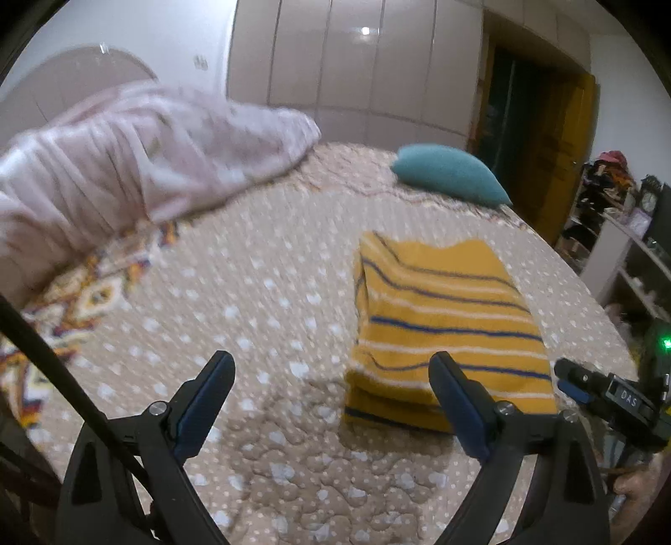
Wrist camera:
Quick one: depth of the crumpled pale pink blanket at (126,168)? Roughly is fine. about 329 millimetres
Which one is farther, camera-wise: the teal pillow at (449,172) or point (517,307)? the teal pillow at (449,172)
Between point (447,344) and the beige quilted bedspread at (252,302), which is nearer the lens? point (447,344)
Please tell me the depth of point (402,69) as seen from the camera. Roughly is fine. about 1485 millimetres
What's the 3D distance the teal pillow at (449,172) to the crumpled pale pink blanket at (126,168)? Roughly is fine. about 856 millimetres
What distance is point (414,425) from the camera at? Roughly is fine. about 166 millimetres
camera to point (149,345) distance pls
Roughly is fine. about 209 millimetres
